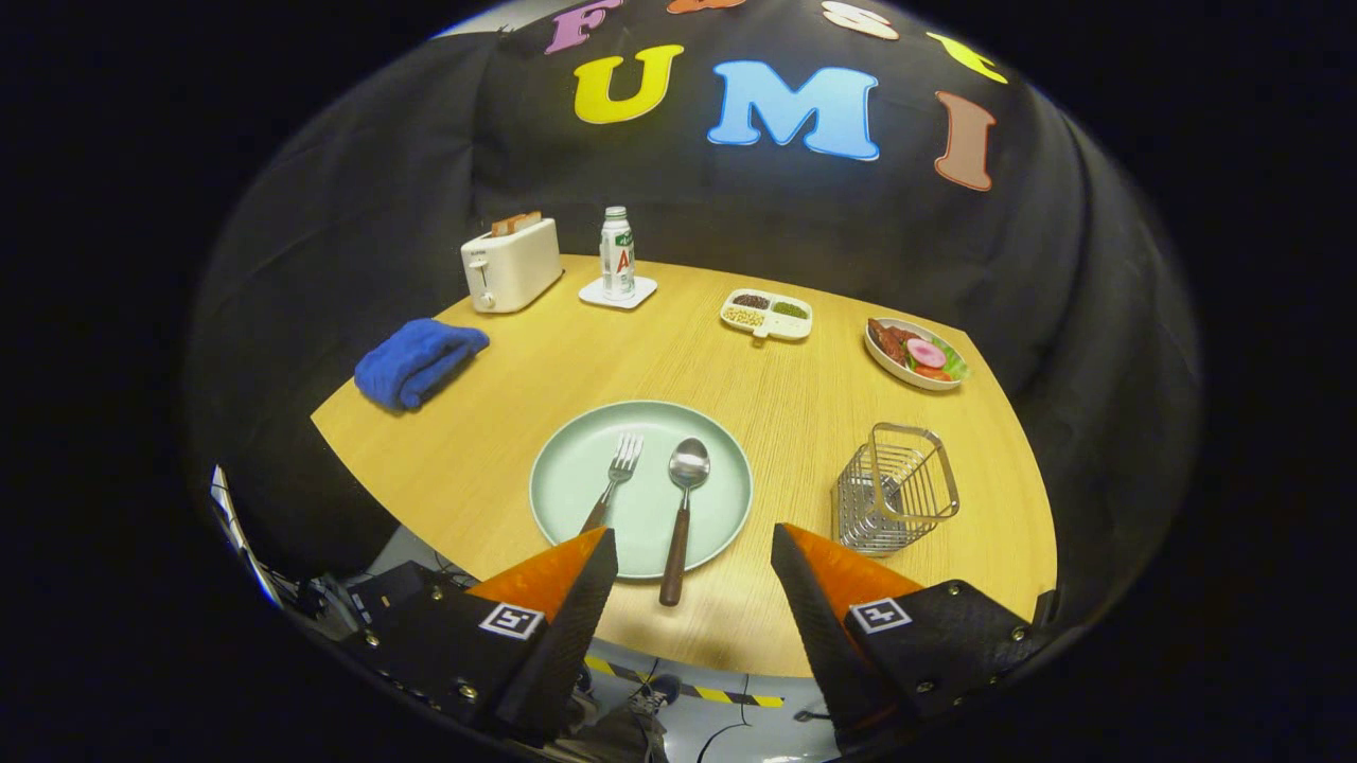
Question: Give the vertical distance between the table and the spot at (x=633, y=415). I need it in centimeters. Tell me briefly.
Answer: Its height is 1.5 centimeters.

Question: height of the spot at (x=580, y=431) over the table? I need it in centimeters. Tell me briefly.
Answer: Its height is 1.8 centimeters.

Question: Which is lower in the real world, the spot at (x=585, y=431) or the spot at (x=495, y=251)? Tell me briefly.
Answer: It's the spot at (x=585, y=431).

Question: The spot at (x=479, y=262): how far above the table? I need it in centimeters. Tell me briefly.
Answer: It's 13.5 centimeters up.

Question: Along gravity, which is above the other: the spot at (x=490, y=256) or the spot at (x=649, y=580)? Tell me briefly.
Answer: It's the spot at (x=490, y=256).

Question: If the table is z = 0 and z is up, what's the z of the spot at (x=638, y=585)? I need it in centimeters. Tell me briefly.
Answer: Its height is 0.0 centimeters.

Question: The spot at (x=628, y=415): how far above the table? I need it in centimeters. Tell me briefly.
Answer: Its height is 1.6 centimeters.

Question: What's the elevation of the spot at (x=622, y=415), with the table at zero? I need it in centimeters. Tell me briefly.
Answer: Its height is 1.7 centimeters.

